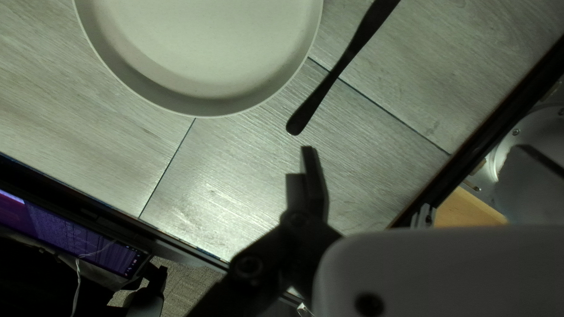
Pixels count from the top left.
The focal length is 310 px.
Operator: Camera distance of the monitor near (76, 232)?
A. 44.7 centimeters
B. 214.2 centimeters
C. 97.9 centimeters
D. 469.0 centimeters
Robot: A. 44.7 centimeters
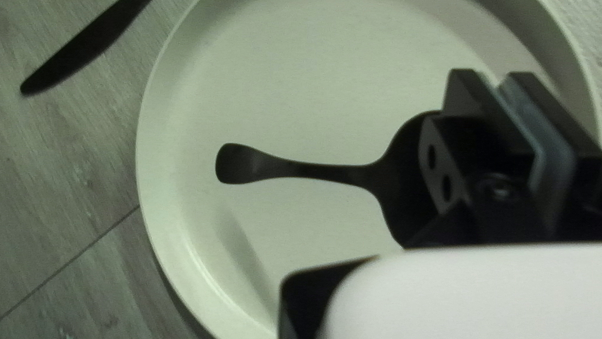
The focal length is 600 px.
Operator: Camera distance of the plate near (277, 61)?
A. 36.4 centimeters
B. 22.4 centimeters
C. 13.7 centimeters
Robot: A. 36.4 centimeters
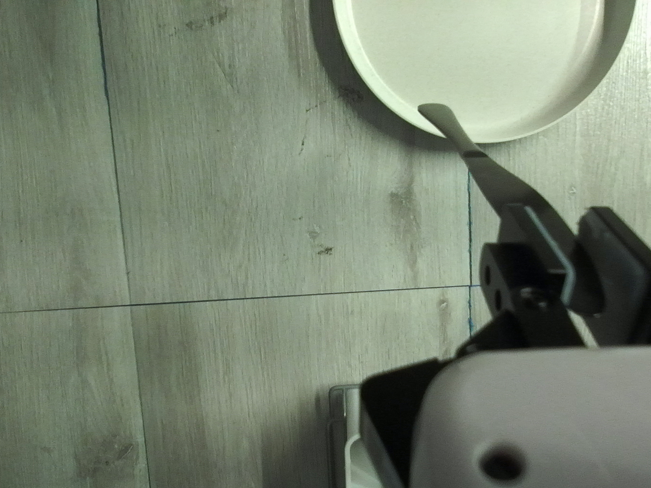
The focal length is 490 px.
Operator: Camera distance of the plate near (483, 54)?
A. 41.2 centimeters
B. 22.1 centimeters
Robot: A. 41.2 centimeters
